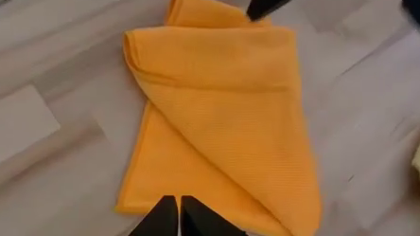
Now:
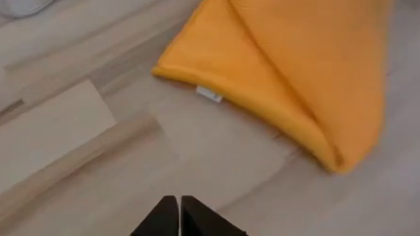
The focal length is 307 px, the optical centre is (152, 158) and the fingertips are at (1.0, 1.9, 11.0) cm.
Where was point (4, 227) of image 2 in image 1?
out of view
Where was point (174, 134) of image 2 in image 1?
[116, 138]
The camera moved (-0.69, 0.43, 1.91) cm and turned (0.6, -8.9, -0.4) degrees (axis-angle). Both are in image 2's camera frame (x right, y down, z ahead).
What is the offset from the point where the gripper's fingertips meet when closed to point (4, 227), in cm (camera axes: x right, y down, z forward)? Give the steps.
Same point in image 1: out of view, so can't triangulate
Estimated depth: about 21.0 cm
Right of the camera = (x - centre x) * depth / focal length = (4 - 152) * 21.0 / 307 = -10.1 cm
Down from the camera = (y - centre y) * depth / focal length = (227 - 158) * 21.0 / 307 = 4.7 cm
From the fingertips = (right, down, depth) - fingertips = (-10.1, 4.7, 21.0) - (1.0, 1.9, 11.0) = (-11.1, 2.8, 10.0) cm
Between the fingers? no
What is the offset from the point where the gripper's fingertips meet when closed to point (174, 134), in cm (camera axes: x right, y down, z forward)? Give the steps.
Same point in image 1: (116, 138)
Lens distortion: small
With the camera's turn undone = (116, 138) rotated by (-0.6, 8.9, 0.4) degrees = (164, 141)
Disparity in x = 164 - 174 = -10 px
Pixels from centre = 164 - 152 = 12 px
Depth = (focal length * move right - pixels from centre * move ahead) / disparity = (307 * (-0.69) - 12 * 1.91) / (-10) = (-211.83 - 22.92) / (-10) = -234.75 / (-10) = 23.5 cm
Right of the camera = (x - centre x) * depth / focal length = (174 - 152) * 23.5 / 307 = 1.7 cm
Down from the camera = (y - centre y) * depth / focal length = (134 - 158) * 23.5 / 307 = -1.8 cm
From the fingertips = (right, down, depth) - fingertips = (1.7, -1.8, 23.5) - (1.0, 1.9, 11.0) = (0.7, -3.7, 12.5) cm
Between the fingers? no
